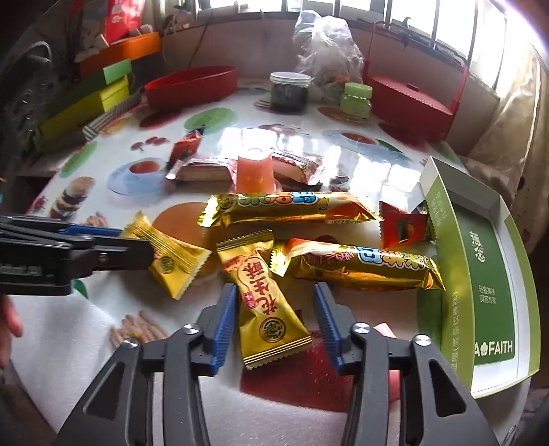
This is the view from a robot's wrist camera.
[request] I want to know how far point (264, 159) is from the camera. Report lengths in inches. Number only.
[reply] 5.9
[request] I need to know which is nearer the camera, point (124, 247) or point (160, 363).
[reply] point (160, 363)
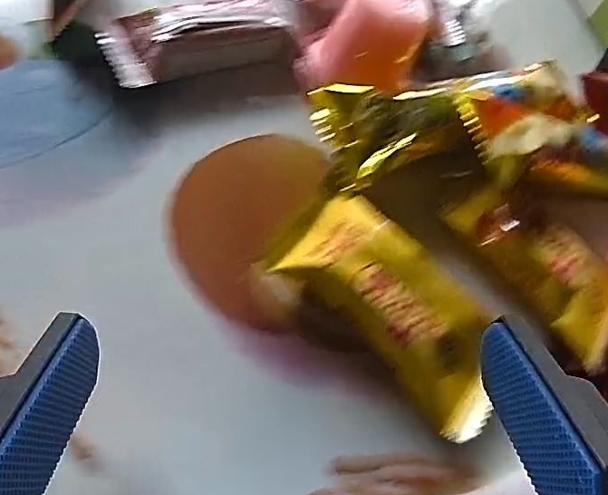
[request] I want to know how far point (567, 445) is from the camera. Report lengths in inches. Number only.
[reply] 3.1
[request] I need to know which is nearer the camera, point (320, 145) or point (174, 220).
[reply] point (174, 220)
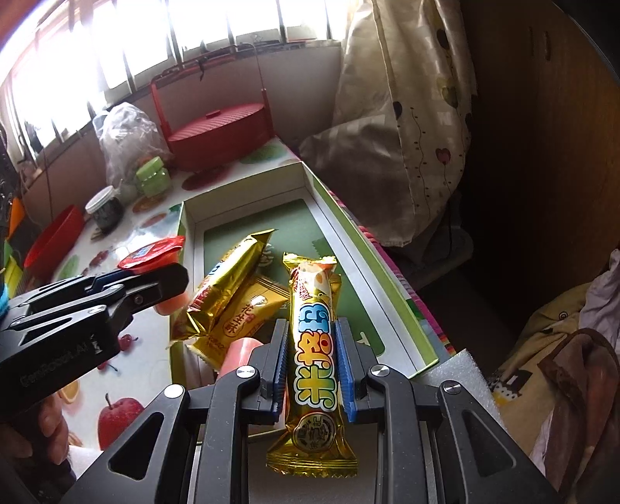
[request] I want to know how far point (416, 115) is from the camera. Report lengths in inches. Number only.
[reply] 16.3
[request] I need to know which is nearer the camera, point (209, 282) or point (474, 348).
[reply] point (209, 282)
